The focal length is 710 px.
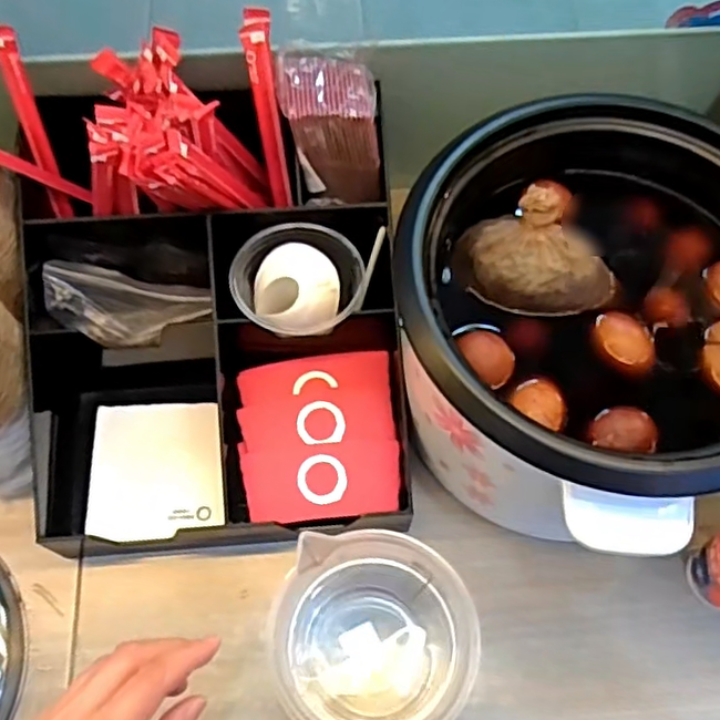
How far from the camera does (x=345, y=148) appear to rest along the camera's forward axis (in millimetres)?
538

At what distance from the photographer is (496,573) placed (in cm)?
55.8

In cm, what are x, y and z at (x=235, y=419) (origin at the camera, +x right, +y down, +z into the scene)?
(-10.1, 4.8, 57.9)

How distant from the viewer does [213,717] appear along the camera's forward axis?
52.6cm

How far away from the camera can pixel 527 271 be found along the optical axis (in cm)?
46.2

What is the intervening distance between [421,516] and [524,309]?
0.205 m

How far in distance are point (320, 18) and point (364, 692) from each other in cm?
216.6

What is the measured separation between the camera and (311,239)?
54.5cm

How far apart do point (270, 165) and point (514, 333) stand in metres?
0.243

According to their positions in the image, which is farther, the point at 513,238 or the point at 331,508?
the point at 331,508

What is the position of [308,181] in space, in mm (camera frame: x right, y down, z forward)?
(-40, -141, 566)

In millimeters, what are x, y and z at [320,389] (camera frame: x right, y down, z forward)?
(-32, 24, 585)

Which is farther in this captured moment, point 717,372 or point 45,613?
point 45,613

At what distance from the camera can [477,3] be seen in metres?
2.220

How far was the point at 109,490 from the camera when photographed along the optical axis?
1.929 ft

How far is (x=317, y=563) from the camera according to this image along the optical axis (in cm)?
42.7

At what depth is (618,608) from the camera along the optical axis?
553mm

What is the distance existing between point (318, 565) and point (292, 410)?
0.176 metres

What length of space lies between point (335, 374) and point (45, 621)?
30.0cm
